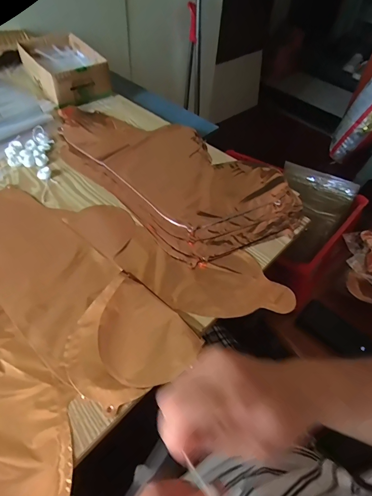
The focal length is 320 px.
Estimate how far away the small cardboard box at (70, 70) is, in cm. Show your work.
Edge pixels: (22, 65), (108, 65)
True size ≈ 18.5 cm
Size in pixels = 108 − 22 = 86 px
Depth = focal length × true size / size in pixels = 320 × 18.5 / 86 = 68.8 cm
